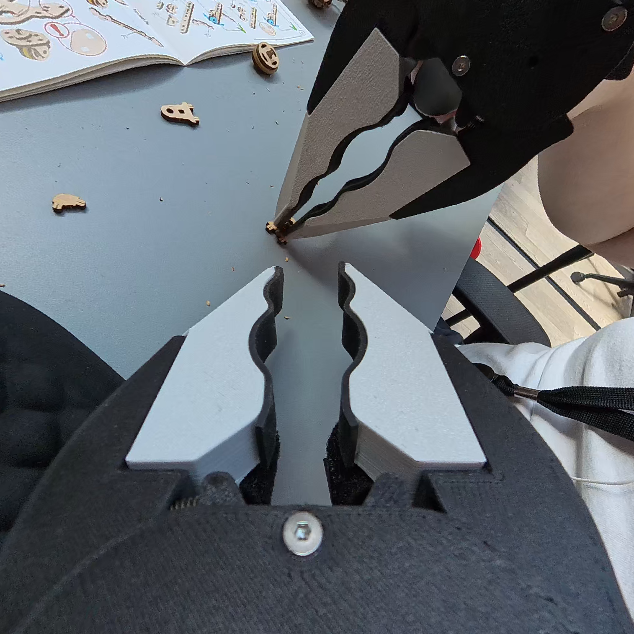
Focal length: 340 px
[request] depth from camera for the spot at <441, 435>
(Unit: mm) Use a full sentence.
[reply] Looking through the camera, the spot at <441, 435> is about 70 mm away.
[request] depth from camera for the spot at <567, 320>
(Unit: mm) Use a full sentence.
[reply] Looking through the camera, the spot at <567, 320> is about 1839 mm away.
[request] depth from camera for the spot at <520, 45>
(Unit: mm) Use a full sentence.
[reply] Looking through the camera, the spot at <520, 45> is about 108 mm away.
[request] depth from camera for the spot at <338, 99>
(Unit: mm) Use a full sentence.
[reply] Looking through the camera, the spot at <338, 99> is about 138 mm away.
